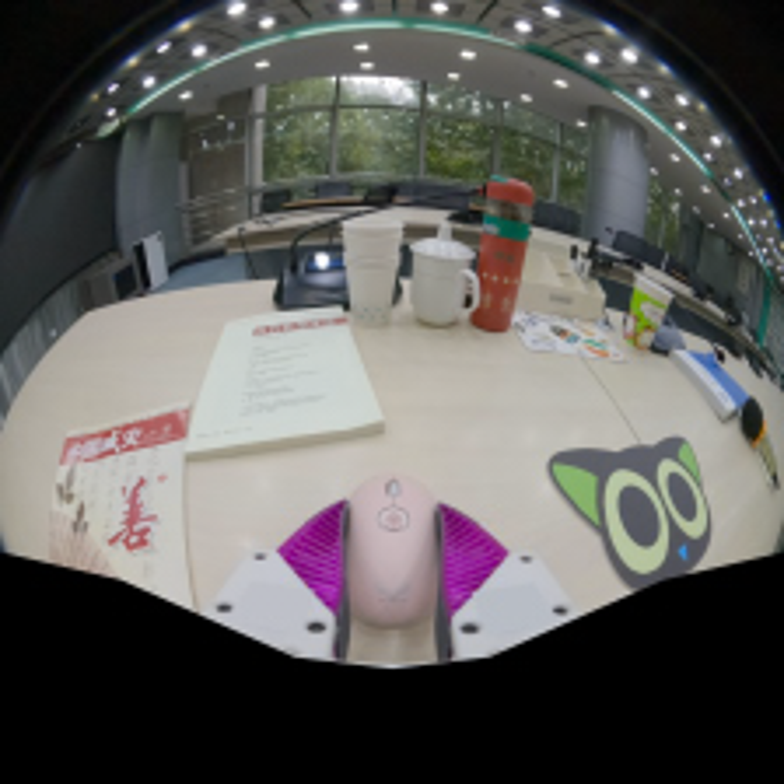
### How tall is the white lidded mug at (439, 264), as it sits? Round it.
11 centimetres

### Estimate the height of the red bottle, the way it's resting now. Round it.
21 centimetres

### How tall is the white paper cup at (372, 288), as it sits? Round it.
8 centimetres

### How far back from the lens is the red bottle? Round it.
31 centimetres

